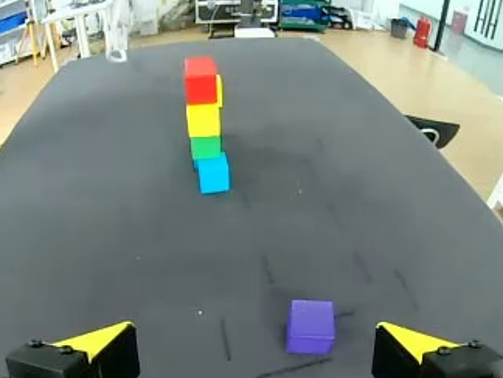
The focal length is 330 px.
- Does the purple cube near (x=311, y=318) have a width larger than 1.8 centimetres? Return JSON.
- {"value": true}
